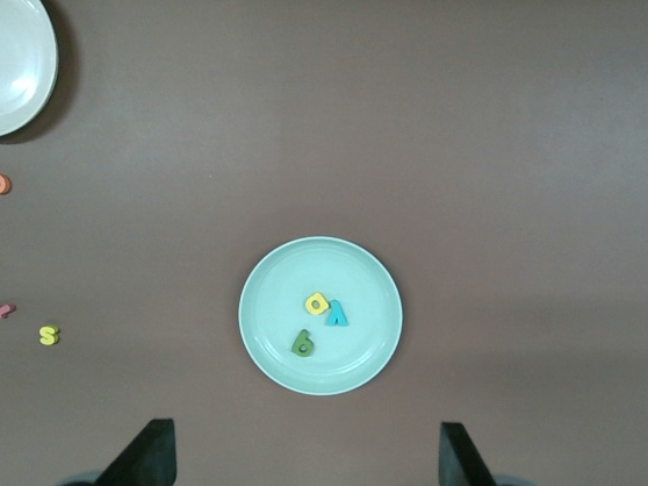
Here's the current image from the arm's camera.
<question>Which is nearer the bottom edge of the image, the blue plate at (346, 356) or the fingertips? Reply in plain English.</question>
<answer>The fingertips are closer to the bottom edge than the blue plate at (346, 356).</answer>
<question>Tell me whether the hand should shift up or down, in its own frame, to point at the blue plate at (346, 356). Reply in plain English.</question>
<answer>For pointing at the blue plate at (346, 356), the required vertical shift in the gripper's own frame is down.</answer>
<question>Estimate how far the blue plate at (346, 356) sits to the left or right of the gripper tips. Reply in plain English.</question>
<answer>Taken left-right from the claw, the blue plate is located 22 millimeters right.</answer>
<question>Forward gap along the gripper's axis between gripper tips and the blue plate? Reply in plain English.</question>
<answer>In the gripper's forward direction, the gap from the tips to the blue plate measures 398 millimeters.</answer>
